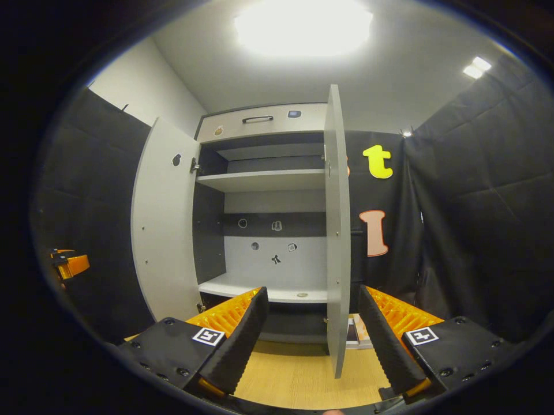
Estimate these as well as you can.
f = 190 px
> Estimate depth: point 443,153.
Approx. 61cm
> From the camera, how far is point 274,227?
Approx. 85cm
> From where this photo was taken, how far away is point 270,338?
Approx. 50cm
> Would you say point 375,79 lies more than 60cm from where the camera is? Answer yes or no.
Yes
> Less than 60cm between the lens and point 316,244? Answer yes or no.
No
